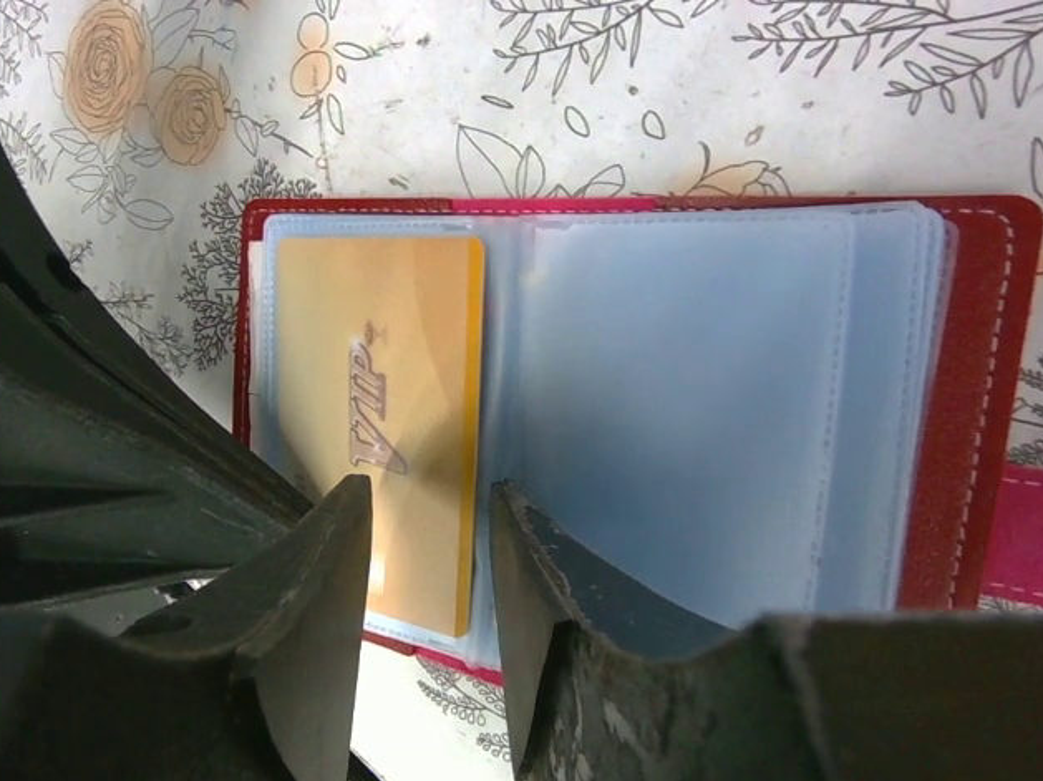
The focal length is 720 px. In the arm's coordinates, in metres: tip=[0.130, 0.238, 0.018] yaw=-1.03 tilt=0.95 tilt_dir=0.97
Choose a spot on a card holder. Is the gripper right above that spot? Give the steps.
Card holder: pixel (984, 382)
Going straight down, the gripper lands at: (442, 490)
Offset right in the image ~ 0.094 m
Offset up in the image ~ 0.023 m
Image right, in the arm's axes = (cos(yaw), sin(yaw)) = (cos(-1.03), sin(-1.03)) = (0.515, -0.857)
Image up, in the arm's axes = (-sin(yaw), cos(yaw)) = (0.857, 0.515)
Move = offset right * image right + offset up * image up = 0.094 * (0.515, -0.857) + 0.023 * (0.857, 0.515) = (0.068, -0.069) m
Target = tip + move = (0.130, 0.238) + (0.068, -0.069) = (0.198, 0.169) m
Distance to move = sqrt(0.068**2 + (-0.069)**2) = 0.097 m
Lined up (within 0.02 m)? 0.097 >= 0.02, so no
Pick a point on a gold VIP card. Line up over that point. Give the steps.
Gold VIP card: pixel (378, 382)
Going straight down, the gripper lands at: (442, 490)
Offset right in the image ~ -0.015 m
Offset up in the image ~ 0.023 m
Image right, in the arm's axes = (cos(yaw), sin(yaw)) = (cos(-1.03), sin(-1.03)) = (0.515, -0.857)
Image up, in the arm's axes = (-sin(yaw), cos(yaw)) = (0.857, 0.515)
Move = offset right * image right + offset up * image up = -0.015 * (0.515, -0.857) + 0.023 * (0.857, 0.515) = (0.012, 0.025) m
Target = tip + move = (0.130, 0.238) + (0.012, 0.025) = (0.142, 0.263) m
Distance to move = sqrt(0.012**2 + 0.025**2) = 0.028 m
Already lined up (within 0.02 m)? 0.028 >= 0.02, so no
